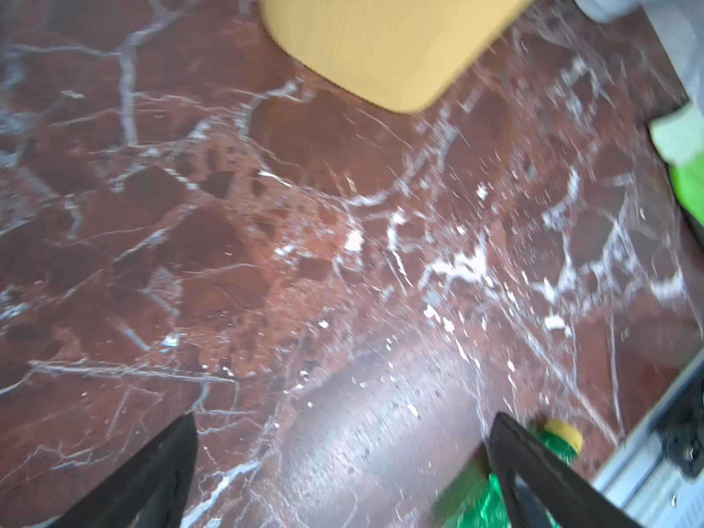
Query: Given pixel (x=518, y=481) and pixel (x=0, y=140), return the one closer to the camera.
Result: Pixel (x=518, y=481).
Query: Straight-line distance, pixel (x=89, y=130) to pixel (x=263, y=233) in inches?
Result: 6.1 inches.
Query: Along the viewing direction, how far away is pixel (x=89, y=130) in inches?
Result: 9.1 inches.
Query: the depth at pixel (x=455, y=60) in inches?
Result: 9.4 inches.
Query: How much distance lies between pixel (x=613, y=181) and pixel (x=644, y=335), point to point in inches?
Result: 7.2 inches.
Query: Which is closer to where the photo was taken from, pixel (x=644, y=335) or pixel (x=263, y=233)?
Result: Pixel (x=263, y=233).
Query: Could you estimate how far pixel (x=613, y=181) is from the camera in inches?
Result: 15.3 inches.
